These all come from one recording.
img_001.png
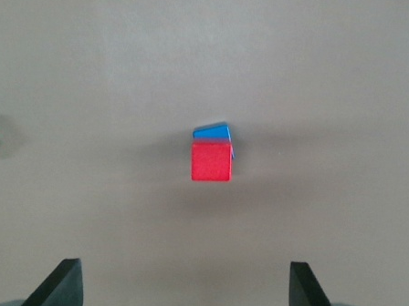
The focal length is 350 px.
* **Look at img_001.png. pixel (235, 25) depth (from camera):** 49.9 cm
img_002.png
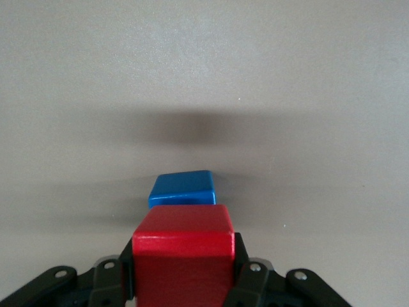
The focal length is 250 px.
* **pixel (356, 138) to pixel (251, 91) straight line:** 10.8 cm
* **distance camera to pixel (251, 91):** 21.1 cm
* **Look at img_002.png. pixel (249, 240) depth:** 24.9 cm
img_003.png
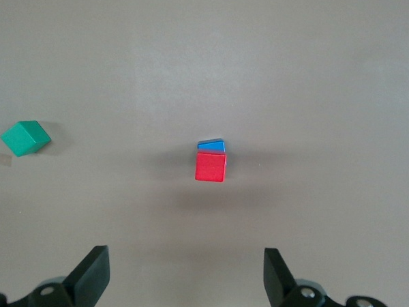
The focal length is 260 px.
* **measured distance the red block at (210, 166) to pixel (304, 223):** 27.3 cm
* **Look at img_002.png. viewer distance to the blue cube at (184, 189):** 19.0 cm
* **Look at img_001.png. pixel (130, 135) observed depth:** 53.6 cm
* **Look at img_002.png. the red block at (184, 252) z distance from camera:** 12.5 cm
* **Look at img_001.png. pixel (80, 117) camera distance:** 53.1 cm
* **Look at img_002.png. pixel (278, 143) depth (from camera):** 22.4 cm
